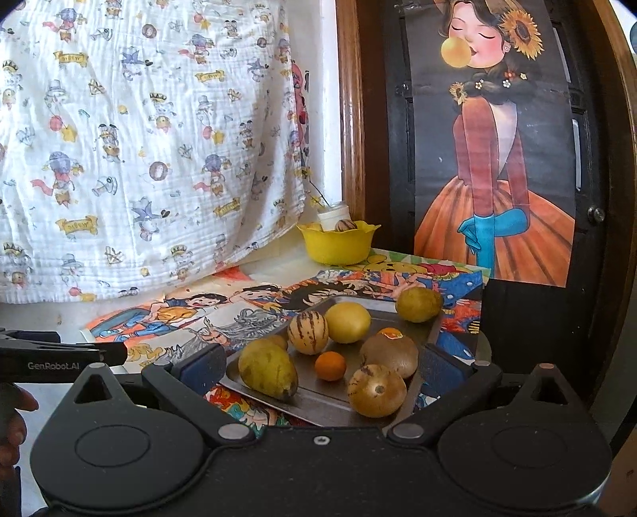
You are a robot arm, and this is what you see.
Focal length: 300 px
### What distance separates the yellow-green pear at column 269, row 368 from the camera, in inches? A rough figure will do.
Maybe 10 inches.

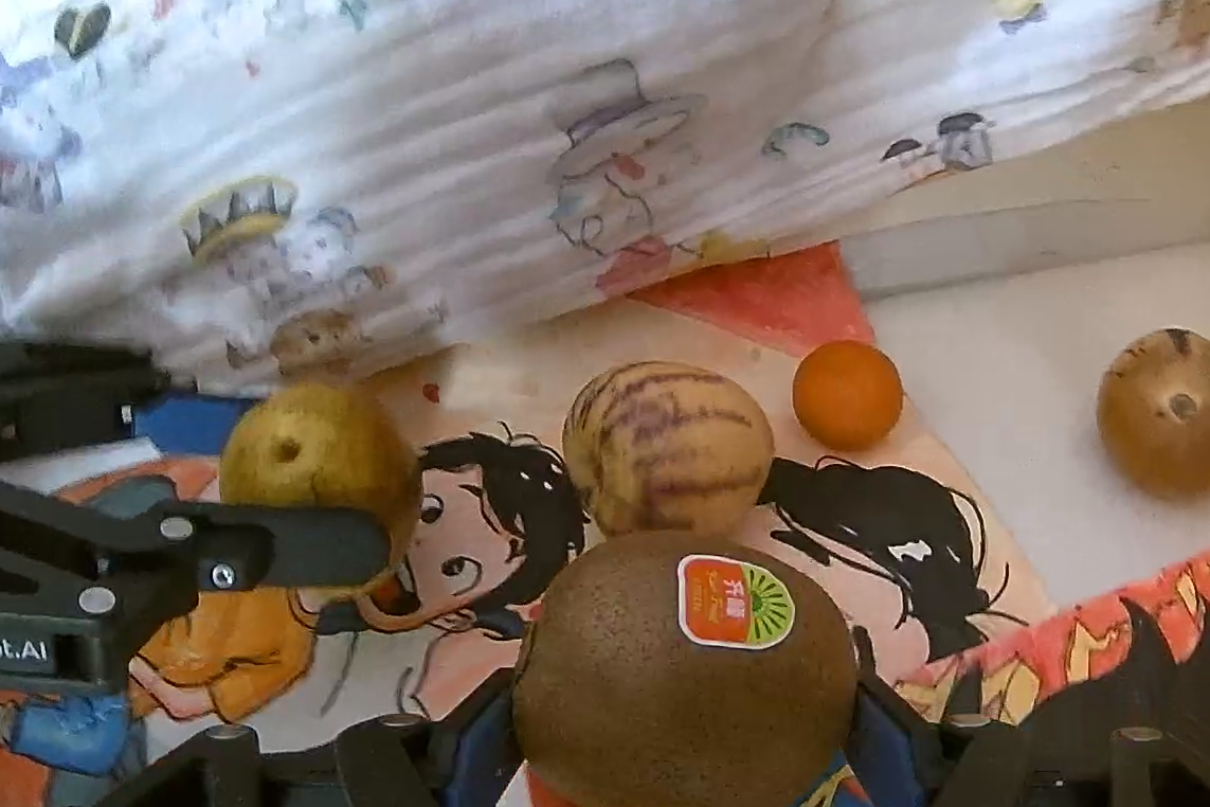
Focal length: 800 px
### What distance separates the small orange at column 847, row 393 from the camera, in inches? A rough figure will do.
Maybe 9 inches.

